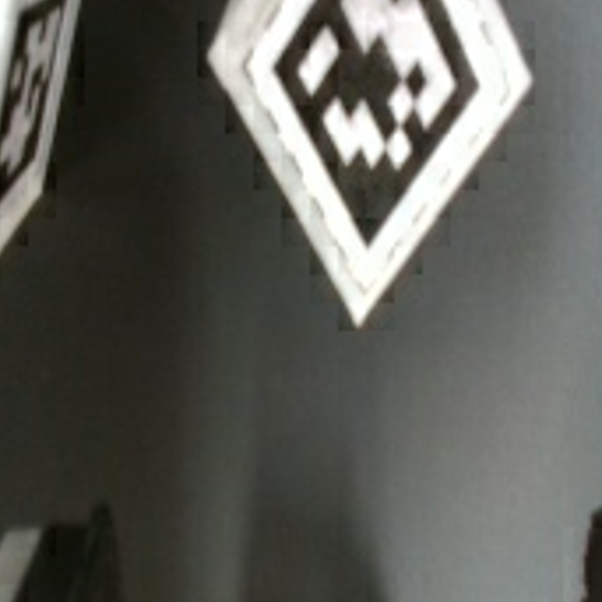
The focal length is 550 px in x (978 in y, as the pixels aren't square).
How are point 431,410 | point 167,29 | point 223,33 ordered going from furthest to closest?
point 431,410 > point 167,29 > point 223,33

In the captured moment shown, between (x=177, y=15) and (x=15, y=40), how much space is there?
2.9 centimetres

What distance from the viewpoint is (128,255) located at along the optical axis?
112 mm

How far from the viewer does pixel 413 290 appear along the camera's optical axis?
0.115 m

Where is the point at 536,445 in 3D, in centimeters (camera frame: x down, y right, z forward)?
(1.8, 5.3, 12.4)

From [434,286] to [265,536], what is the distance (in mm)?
50

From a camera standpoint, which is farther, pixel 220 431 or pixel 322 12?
pixel 220 431

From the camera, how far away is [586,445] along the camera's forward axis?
12.5 cm

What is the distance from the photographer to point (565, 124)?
10.7 cm

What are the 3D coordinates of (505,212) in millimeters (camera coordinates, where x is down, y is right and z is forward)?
(-10, 41, 111)

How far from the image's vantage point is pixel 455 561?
0.132 m

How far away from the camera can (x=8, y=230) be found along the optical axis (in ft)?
0.317

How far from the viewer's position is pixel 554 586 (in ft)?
0.441

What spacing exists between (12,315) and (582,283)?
0.117 metres

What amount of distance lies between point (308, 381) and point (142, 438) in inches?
1.44

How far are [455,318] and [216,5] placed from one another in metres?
0.060

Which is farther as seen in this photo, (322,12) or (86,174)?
(86,174)

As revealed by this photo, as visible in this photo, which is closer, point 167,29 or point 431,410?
point 167,29

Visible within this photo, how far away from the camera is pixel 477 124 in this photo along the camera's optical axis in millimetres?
76

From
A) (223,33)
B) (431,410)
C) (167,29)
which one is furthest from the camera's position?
(431,410)

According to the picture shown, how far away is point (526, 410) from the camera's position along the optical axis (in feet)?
0.401

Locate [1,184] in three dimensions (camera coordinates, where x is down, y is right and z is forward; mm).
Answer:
(-10, -47, 88)
